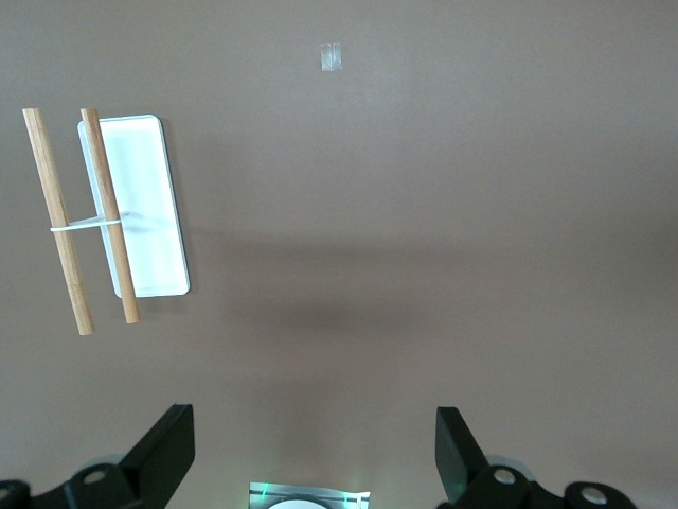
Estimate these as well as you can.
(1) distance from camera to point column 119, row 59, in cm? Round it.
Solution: 51
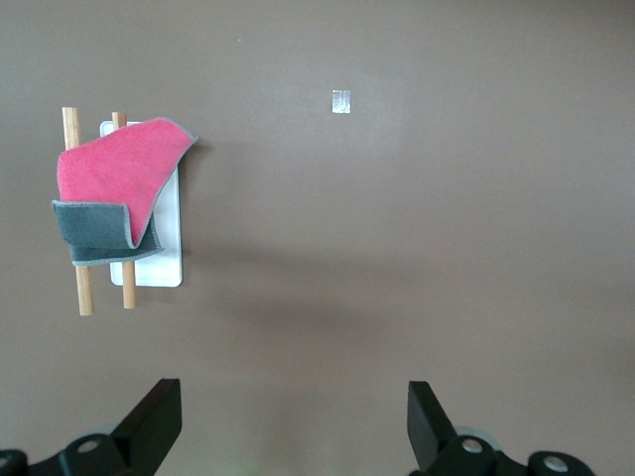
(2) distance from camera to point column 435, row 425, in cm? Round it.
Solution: 12
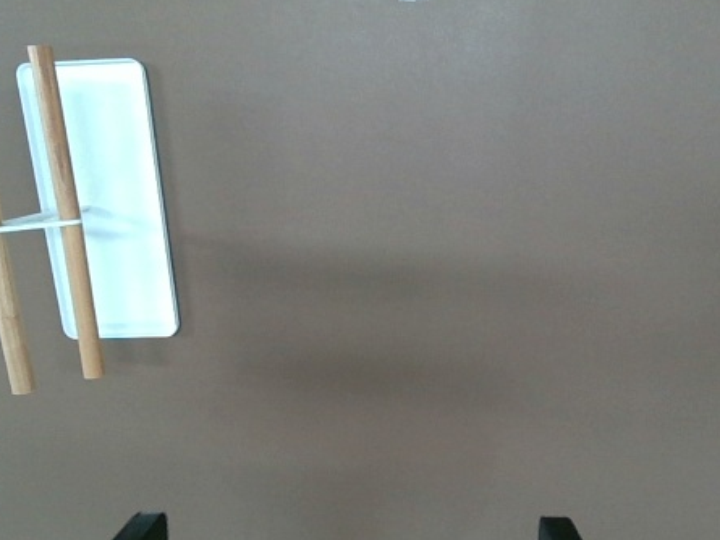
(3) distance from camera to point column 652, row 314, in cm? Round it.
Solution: 54
